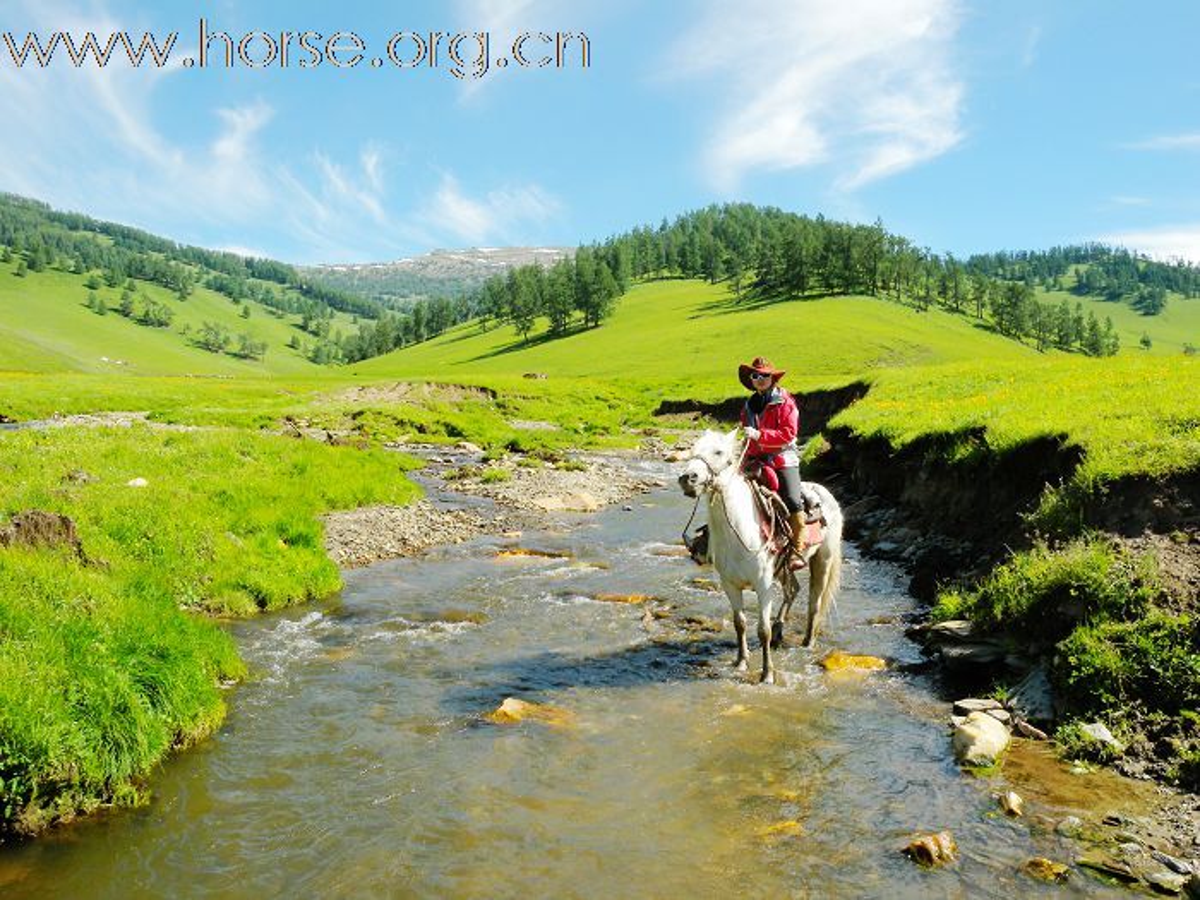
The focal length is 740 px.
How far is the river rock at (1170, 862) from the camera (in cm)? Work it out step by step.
Edges: (1151, 856), (1195, 868)
Physical size ~ 42.2 cm
Apparent size = sqrt((1195 - 1151)**2 + (868 - 856)**2) = 46 px
Depth = focal length * physical size / apparent size = 740 * 42.2 / 46 = 678.9 cm
